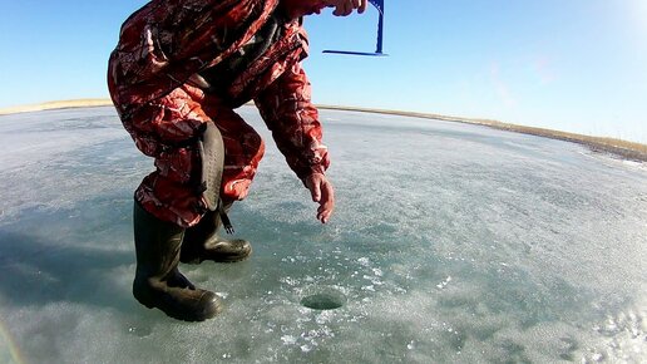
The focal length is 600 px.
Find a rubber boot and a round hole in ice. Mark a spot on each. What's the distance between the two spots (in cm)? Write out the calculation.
Rubber boot: at (166, 271), depth ≈ 193.0 cm
Round hole in ice: at (324, 300), depth ≈ 199.1 cm
Difference in the image plane ≈ 52.3 cm
Depth difference = 199.1 - 193.0 = 6.1 cm
Straight-line distance = √(difference in the image plane² + depth difference²) = √(52.3² + 6.1²) = 52.7 cm
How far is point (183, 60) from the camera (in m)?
1.844
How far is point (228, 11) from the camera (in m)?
1.805
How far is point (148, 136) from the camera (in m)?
1.824
